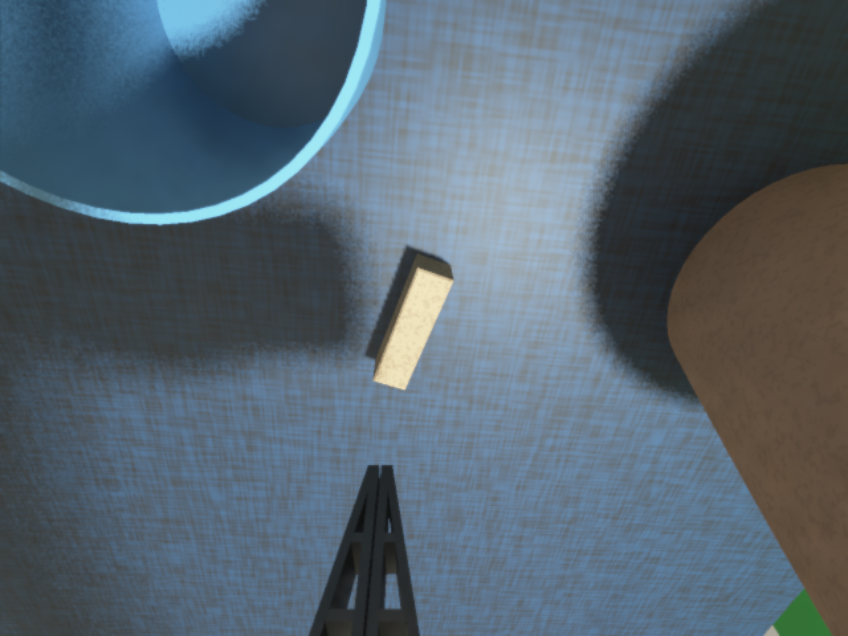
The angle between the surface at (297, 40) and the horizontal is 0°.
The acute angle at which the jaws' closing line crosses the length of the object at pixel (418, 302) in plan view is 70°.
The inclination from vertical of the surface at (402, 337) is 90°.
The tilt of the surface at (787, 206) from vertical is 11°.
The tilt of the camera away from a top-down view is 28°.
